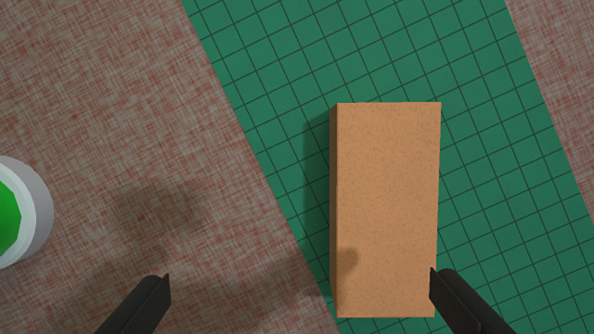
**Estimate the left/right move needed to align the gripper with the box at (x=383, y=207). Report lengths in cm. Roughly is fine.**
Right: 5 centimetres.

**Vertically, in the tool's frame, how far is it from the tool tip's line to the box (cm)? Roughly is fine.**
Up: 1 centimetre.

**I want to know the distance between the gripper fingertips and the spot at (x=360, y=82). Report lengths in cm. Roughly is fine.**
18 centimetres.

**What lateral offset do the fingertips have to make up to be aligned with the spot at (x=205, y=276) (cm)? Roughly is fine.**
Left: 8 centimetres.

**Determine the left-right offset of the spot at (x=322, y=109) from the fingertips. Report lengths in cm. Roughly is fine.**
Right: 2 centimetres.

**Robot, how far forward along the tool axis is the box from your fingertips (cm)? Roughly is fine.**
8 centimetres.

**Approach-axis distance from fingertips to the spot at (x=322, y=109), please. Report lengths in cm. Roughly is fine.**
14 centimetres.

